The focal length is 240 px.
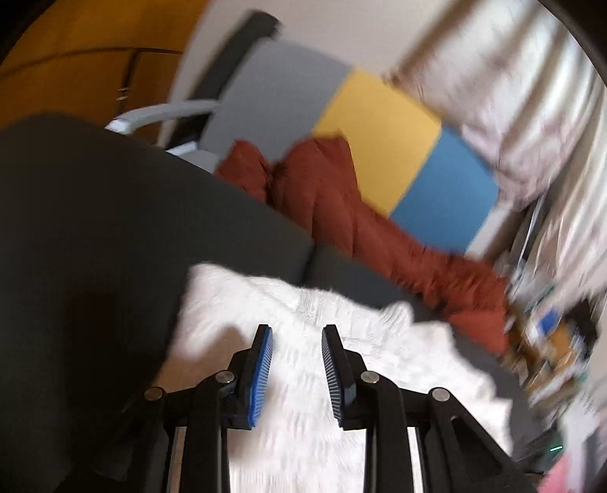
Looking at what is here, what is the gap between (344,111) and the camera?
704 mm

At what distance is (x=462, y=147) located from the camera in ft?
2.326

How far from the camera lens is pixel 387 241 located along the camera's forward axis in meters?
0.522

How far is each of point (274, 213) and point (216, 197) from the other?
83 mm

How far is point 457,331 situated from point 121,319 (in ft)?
1.649

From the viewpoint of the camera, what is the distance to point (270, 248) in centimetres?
27.1

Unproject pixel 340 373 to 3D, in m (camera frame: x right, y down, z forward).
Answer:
(0.014, 0.046, 0.078)

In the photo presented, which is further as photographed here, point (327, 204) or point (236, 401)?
point (327, 204)

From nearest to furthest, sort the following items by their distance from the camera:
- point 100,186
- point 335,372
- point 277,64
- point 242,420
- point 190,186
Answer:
point 242,420
point 335,372
point 100,186
point 190,186
point 277,64

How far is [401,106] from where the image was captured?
0.685 meters

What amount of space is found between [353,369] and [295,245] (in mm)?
223

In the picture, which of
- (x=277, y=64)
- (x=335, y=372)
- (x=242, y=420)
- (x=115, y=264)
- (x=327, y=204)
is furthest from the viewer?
(x=277, y=64)

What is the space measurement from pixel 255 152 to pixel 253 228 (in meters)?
0.433

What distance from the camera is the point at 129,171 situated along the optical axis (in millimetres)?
241

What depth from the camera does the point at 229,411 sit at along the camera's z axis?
0.195ft

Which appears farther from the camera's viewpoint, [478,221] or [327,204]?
[478,221]

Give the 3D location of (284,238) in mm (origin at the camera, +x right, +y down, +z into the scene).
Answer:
(-24, -10, 297)

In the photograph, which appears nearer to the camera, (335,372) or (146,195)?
(335,372)

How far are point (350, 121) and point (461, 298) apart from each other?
2.072ft

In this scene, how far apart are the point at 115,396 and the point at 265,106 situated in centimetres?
85.2

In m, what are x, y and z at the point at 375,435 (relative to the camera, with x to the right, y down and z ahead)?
(0.020, 0.050, 0.047)

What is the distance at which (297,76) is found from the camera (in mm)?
680

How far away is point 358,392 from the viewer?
0.072 metres
